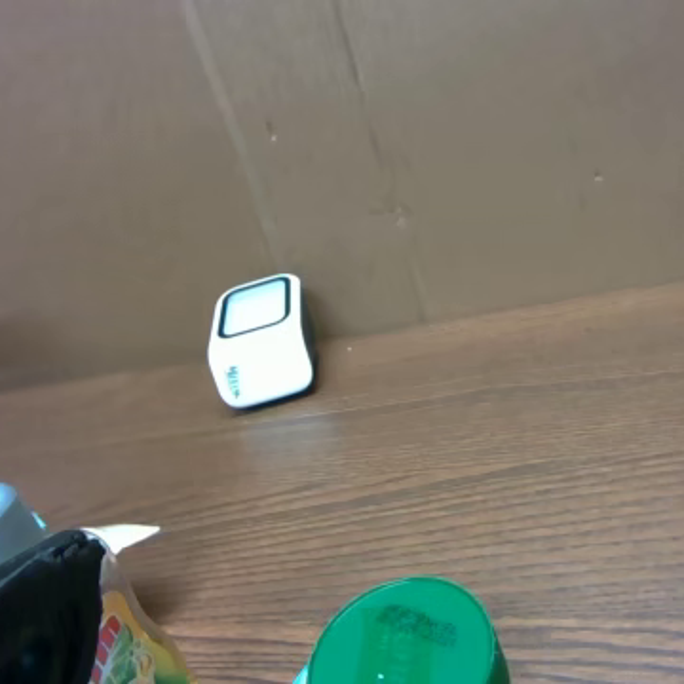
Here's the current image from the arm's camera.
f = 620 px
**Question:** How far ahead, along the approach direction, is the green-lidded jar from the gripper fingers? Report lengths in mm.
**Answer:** 77 mm

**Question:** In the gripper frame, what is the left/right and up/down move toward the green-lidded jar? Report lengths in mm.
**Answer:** Left 5 mm; down 108 mm

